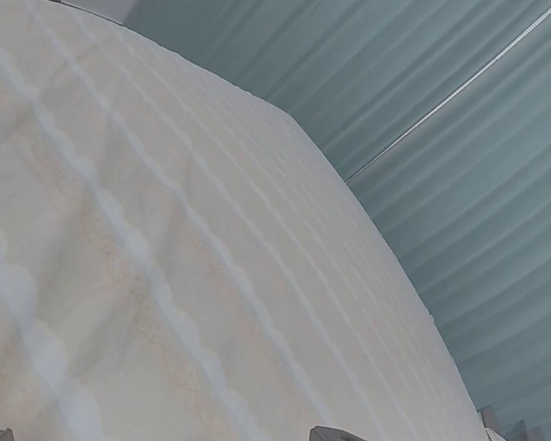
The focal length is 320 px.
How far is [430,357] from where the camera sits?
72.8cm

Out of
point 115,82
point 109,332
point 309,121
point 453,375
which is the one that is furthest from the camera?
point 309,121

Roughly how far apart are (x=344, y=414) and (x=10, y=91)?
34.8 centimetres

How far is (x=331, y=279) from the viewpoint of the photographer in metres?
0.408

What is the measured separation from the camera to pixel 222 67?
64.43 inches

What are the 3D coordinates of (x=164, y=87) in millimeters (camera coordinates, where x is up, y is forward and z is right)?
(170, 380, -129)

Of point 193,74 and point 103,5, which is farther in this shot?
point 103,5

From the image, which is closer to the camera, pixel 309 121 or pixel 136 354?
pixel 136 354

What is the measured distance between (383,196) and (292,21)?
903 millimetres

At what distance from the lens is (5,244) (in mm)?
101

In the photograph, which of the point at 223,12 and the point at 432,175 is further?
the point at 223,12

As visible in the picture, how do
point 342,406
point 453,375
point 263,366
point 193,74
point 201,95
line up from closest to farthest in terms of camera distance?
point 263,366 → point 342,406 → point 201,95 → point 193,74 → point 453,375

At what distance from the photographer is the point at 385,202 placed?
1.483 m

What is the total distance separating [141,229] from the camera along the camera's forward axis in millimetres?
179

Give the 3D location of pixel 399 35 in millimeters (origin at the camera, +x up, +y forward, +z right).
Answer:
(795, 1364, 574)

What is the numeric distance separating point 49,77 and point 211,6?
5.716ft

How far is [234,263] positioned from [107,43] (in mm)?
322

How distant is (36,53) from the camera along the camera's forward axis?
0.693 feet

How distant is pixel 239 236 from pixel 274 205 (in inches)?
5.15

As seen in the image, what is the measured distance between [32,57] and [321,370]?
350 millimetres

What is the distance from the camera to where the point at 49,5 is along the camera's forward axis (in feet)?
0.995

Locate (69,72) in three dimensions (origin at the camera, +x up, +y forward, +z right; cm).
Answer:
(13.5, 22.9, -16.3)

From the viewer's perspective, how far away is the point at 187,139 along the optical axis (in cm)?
32.0
